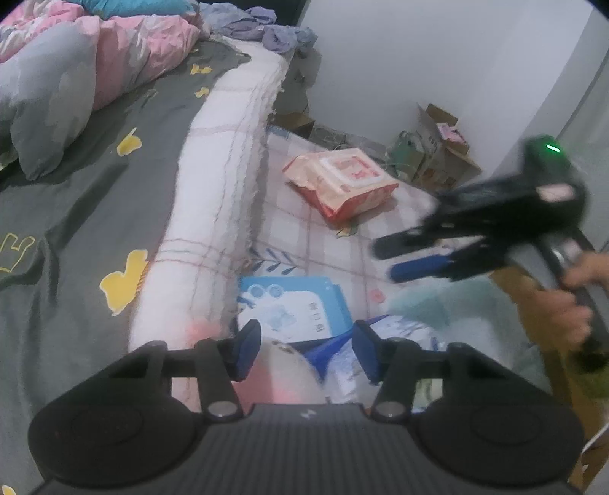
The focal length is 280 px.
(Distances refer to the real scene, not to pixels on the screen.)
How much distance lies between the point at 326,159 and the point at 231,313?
11.50 inches

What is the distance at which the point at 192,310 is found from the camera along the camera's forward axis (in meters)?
0.19

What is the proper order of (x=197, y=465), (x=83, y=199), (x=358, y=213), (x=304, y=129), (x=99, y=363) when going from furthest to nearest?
(x=304, y=129), (x=358, y=213), (x=83, y=199), (x=99, y=363), (x=197, y=465)

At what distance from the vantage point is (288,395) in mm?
153

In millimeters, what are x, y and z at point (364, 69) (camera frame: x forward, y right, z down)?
(1456, 334, -1177)

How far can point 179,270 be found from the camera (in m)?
0.20

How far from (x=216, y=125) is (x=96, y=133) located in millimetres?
197

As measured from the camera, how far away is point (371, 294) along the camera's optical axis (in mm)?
345

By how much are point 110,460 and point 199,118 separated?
0.47 m

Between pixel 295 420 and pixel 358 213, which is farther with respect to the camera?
pixel 358 213

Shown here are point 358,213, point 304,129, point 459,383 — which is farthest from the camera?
point 304,129

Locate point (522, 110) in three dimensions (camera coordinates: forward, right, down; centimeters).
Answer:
(109.7, 119.8, -83.8)

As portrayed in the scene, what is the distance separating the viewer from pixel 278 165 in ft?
1.44

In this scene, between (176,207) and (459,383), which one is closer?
(459,383)

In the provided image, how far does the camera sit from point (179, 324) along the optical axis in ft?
0.58

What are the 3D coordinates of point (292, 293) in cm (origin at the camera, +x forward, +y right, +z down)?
(26.9, -1.7, 3.2)

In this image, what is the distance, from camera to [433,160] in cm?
154.0

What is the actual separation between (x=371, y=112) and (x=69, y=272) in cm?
188.8

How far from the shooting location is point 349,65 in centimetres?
144.2

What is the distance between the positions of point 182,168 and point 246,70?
21.79 inches

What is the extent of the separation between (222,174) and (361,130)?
174.0cm

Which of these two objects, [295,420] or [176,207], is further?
[176,207]

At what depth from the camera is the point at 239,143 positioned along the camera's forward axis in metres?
0.34
